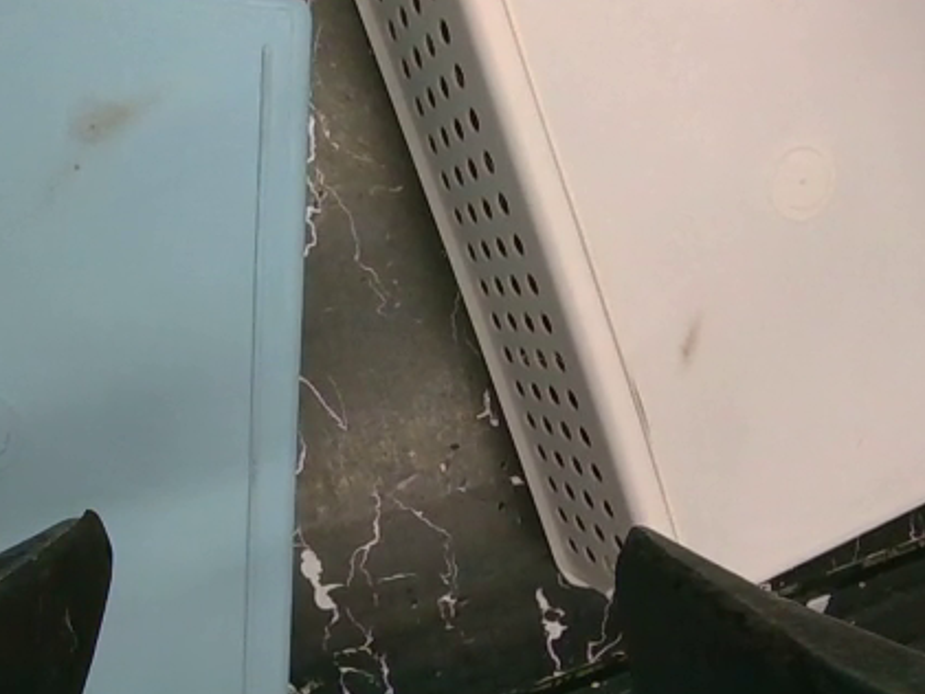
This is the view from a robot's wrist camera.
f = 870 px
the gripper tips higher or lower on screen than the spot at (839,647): Higher.
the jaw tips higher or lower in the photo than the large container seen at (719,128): Lower.
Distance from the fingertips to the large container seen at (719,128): 8.4in.
